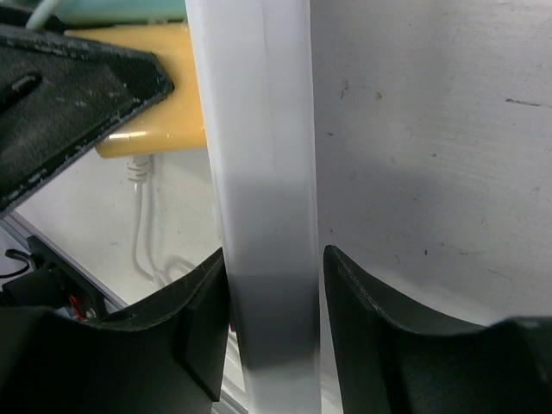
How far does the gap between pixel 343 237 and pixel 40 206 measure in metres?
0.464

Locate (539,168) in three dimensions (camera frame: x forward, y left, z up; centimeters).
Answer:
(10.9, -8.4, 1.4)

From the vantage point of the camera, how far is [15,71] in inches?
3.67

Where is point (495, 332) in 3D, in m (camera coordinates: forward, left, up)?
(0.039, -0.025, -0.014)

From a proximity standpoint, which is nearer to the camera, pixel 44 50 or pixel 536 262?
pixel 44 50

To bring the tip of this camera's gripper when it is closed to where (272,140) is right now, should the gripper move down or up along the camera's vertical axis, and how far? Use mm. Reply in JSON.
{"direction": "up", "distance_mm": 37}

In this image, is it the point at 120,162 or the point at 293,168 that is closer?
the point at 293,168

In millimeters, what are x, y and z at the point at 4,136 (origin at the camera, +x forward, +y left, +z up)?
(99, 82, 22)

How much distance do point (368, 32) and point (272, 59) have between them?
0.063 m

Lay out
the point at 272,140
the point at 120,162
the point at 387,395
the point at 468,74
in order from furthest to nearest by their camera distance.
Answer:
the point at 120,162, the point at 468,74, the point at 272,140, the point at 387,395

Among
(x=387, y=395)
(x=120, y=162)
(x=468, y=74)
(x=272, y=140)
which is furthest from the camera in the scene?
(x=120, y=162)

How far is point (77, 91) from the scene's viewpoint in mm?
99

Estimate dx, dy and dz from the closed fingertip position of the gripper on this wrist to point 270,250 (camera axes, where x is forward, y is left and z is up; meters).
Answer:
(-0.045, 0.002, 0.006)

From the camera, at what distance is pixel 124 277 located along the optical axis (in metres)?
0.358

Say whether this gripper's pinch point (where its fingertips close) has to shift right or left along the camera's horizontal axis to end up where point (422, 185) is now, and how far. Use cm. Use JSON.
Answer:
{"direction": "right", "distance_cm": 5.7}

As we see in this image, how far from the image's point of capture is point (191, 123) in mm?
113

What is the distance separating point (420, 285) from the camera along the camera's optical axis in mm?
151

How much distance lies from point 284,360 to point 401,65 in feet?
0.383

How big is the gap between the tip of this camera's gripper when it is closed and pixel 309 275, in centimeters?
4.1

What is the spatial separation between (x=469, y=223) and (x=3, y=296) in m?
0.517

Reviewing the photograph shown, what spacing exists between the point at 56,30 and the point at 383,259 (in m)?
0.149

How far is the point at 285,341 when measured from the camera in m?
0.121

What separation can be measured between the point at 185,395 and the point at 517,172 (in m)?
0.121

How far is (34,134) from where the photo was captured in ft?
0.331

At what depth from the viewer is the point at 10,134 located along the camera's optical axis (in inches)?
3.91

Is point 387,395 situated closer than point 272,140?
Yes

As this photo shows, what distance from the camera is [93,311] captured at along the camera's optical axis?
43.9 centimetres
